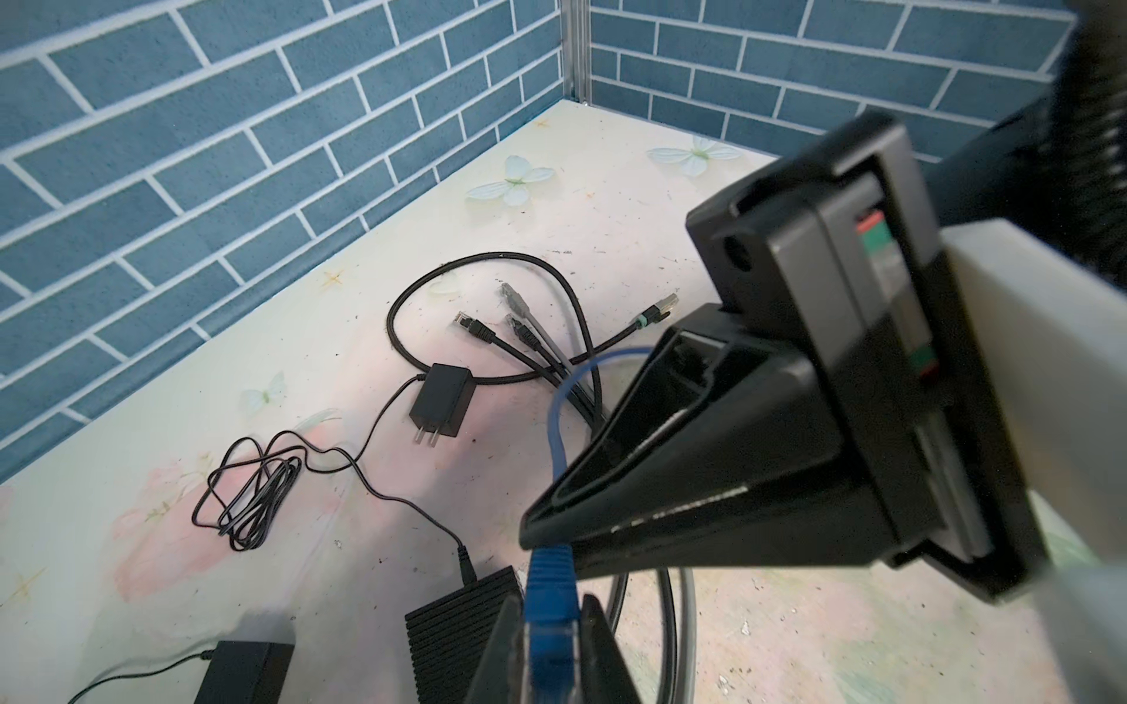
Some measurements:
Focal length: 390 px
Is it the blue plug or the black power adapter that's farther from the camera? Reply in plain English. -> The black power adapter is further.
The black power adapter width? Reply in plain English. -> About 40 mm across.
